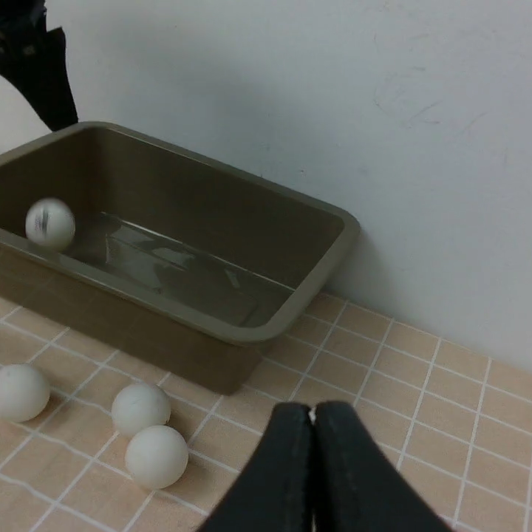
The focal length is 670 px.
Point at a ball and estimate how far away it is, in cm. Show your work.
Pixel: (157, 449)
Endpoints: (140, 431), (174, 482)
Span in pixels = √((174 − 140)² + (482 − 431)²) = 61 px
Physical span ≈ 3.9 cm
Distance from the camera = focal length × physical span ÷ span in pixels = 670 × 3.9 ÷ 61 = 42.8 cm
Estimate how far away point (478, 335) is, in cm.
63.2
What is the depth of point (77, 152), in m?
0.657
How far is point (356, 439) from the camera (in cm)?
9.8
